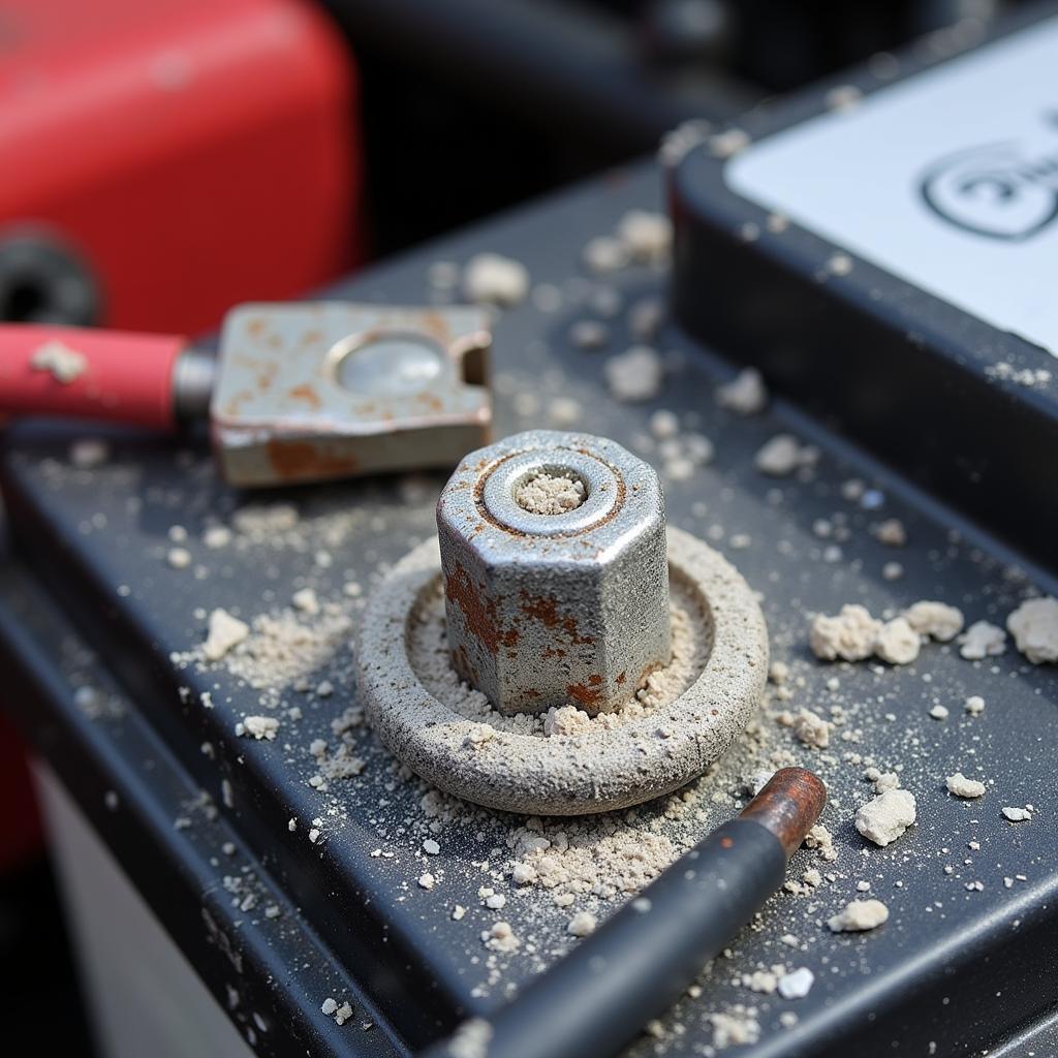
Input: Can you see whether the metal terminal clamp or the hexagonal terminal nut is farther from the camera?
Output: The metal terminal clamp is the farther one.
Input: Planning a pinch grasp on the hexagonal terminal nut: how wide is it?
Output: 1.6 cm or so.
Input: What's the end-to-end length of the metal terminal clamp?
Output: Maybe 2.5 cm.
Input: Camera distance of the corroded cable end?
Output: The corroded cable end sits about 15.9 cm away.
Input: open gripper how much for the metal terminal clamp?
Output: Around 1.5 cm across.
